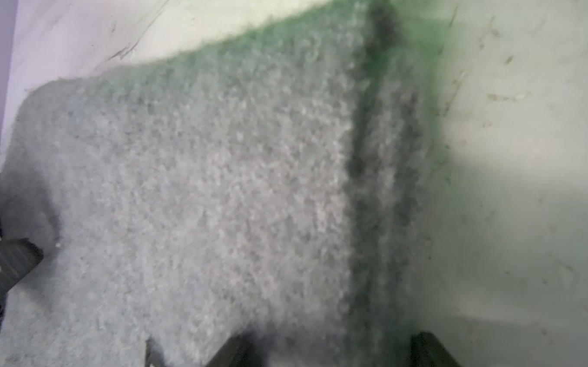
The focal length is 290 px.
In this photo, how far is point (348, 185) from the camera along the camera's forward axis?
0.077 metres

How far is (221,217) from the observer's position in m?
0.100

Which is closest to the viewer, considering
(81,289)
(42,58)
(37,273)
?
(81,289)

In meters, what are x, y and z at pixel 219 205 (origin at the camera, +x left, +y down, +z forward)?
(0.024, 0.007, 0.100)

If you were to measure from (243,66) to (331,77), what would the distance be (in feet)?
0.097

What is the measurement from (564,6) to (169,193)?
5.38 inches

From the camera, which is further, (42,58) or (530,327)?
(42,58)

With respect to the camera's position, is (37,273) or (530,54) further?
(37,273)

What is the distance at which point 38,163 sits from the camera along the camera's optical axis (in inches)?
8.04

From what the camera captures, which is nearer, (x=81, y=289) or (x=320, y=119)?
(x=320, y=119)

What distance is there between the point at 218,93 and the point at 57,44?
361mm

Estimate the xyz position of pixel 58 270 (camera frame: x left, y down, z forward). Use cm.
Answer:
(13.6, 4.7, 18.8)

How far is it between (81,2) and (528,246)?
39.9 centimetres

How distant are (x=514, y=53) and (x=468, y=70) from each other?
0.040 feet

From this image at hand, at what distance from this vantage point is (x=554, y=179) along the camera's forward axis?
71mm

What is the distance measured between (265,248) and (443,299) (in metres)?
0.059

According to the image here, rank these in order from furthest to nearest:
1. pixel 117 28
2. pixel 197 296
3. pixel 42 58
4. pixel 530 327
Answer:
pixel 42 58 → pixel 117 28 → pixel 197 296 → pixel 530 327

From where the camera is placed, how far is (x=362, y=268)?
8.0cm

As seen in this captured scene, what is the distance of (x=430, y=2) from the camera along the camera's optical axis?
0.308ft

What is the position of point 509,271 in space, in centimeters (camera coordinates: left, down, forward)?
(-6.2, 2.4, 7.7)

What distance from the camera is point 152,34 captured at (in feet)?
0.707

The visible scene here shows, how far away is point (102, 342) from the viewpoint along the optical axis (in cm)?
15.6

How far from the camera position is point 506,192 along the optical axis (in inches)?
3.09
